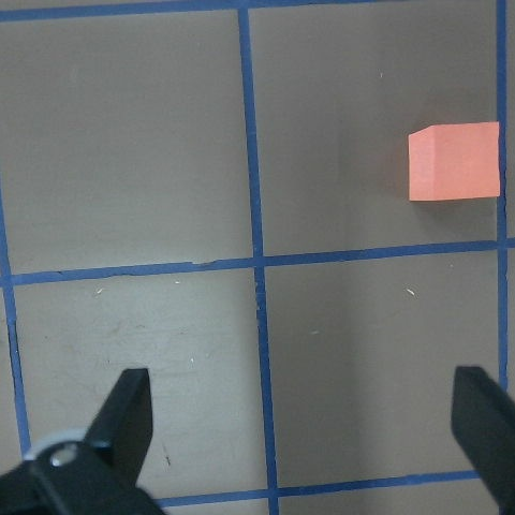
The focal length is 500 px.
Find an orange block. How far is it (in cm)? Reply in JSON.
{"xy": [453, 158], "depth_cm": 42.1}
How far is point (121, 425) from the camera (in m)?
0.116
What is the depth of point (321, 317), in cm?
49.3
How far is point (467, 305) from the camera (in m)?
0.499
